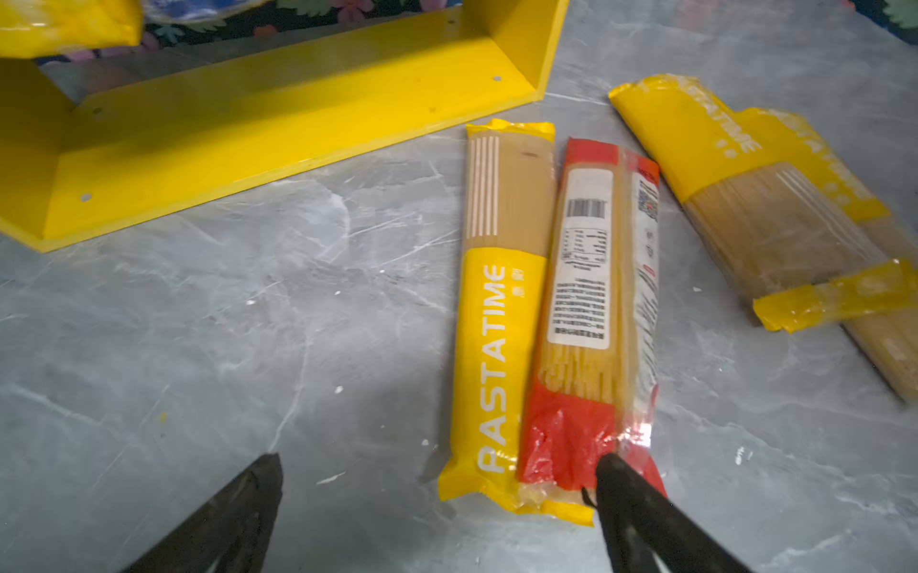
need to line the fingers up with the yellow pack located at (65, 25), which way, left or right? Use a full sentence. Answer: Relative to the end effector, the yellow pack located at (65, 25) falls on the left.
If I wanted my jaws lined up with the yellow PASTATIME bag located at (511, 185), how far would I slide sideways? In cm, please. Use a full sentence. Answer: Lining my fingers up with the yellow PASTATIME bag located at (511, 185) takes a sideways move of 6.5 centimetres right.
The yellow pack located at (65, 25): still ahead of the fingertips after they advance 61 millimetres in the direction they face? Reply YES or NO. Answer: YES.
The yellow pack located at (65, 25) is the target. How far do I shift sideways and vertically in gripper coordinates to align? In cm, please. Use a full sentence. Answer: Aligning the claw with the yellow pack located at (65, 25) in gripper coordinates takes 17.3 centimetres left and 12.5 centimetres up.
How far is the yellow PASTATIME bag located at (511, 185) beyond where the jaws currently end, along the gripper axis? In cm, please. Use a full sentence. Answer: Measured along the approach axis, the fingertips are short of the yellow PASTATIME bag located at (511, 185) by 22.3 centimetres.
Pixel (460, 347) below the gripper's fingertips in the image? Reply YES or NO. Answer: NO.
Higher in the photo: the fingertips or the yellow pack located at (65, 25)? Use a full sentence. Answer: In the photo, the yellow pack located at (65, 25) appears higher than the fingertips.
